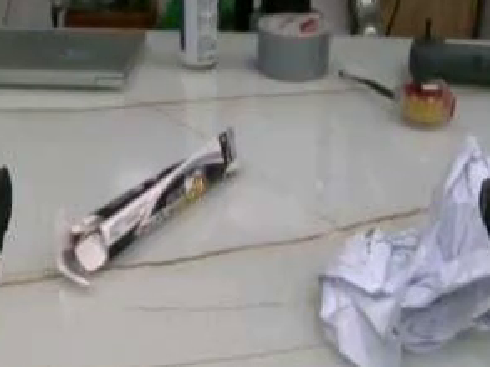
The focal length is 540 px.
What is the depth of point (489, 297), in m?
0.334
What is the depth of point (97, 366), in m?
0.344
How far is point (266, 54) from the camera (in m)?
0.746
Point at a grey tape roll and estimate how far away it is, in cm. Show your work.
Pixel: (295, 39)
Opposite edges: (258, 47), (328, 47)
Apparent span = 328 - 258 = 70 px
Actual span: about 9.4 cm
Depth = focal length * actual span / apparent span = 540 * 9.4 / 70 = 72.5 cm
